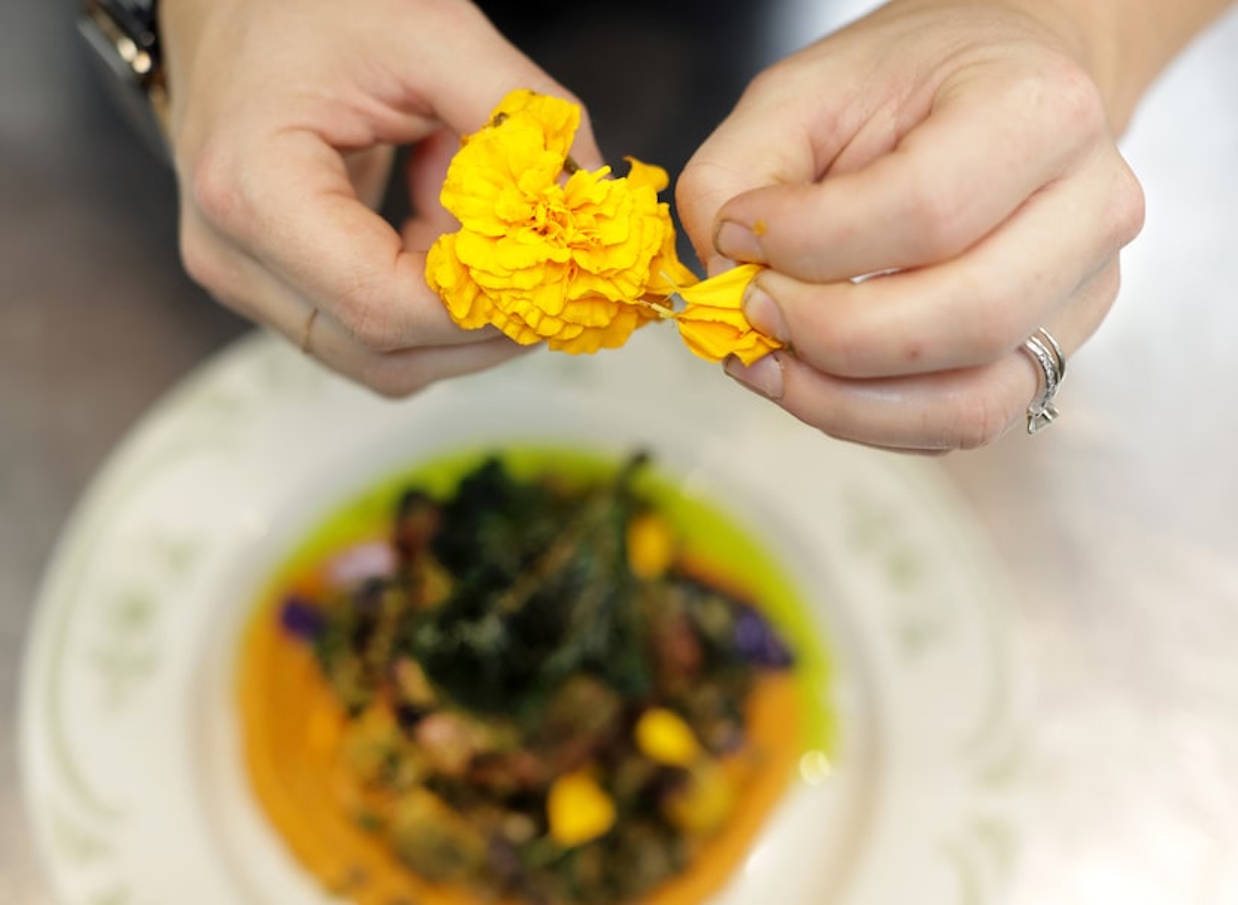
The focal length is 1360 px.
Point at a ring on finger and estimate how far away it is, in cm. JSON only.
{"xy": [1052, 377], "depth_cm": 24.3}
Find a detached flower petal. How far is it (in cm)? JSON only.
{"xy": [722, 318], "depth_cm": 24.4}
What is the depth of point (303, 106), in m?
0.277
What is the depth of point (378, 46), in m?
0.279
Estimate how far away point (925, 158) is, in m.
0.216
